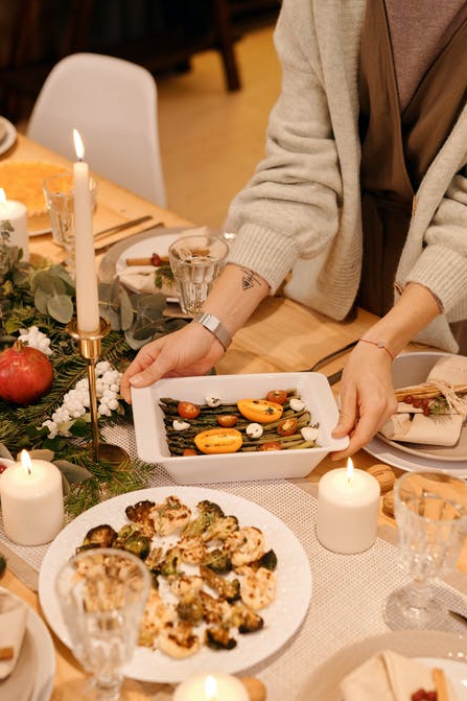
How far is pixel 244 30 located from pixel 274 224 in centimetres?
490

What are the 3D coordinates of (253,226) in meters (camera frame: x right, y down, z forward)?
(0.03, -0.21, 1.60)

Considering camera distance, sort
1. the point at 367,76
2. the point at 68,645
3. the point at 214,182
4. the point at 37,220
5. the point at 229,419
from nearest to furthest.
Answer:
the point at 68,645 < the point at 229,419 < the point at 367,76 < the point at 37,220 < the point at 214,182

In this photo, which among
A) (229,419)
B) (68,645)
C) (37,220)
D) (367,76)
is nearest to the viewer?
(68,645)

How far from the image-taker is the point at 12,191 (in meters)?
2.09

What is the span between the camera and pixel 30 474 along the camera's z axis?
1157mm

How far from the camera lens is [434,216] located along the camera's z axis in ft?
5.15

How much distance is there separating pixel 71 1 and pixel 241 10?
133 centimetres

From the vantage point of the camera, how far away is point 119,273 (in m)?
1.76

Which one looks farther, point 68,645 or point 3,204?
point 3,204

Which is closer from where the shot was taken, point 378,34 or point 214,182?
point 378,34

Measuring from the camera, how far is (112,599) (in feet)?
3.05

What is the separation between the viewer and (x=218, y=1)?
5.06 m

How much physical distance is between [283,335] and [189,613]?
733mm

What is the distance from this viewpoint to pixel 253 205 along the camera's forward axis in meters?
1.63

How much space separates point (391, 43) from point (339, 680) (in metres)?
1.04

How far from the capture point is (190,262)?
1528 millimetres

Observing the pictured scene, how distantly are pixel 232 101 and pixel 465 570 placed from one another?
448cm

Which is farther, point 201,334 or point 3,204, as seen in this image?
point 3,204

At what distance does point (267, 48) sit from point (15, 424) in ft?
16.6

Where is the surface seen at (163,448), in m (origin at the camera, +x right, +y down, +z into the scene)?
(-0.09, 0.13, 1.28)

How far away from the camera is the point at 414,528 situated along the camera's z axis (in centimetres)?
103

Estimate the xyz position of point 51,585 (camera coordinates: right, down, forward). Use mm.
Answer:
(-207, 268, 1075)
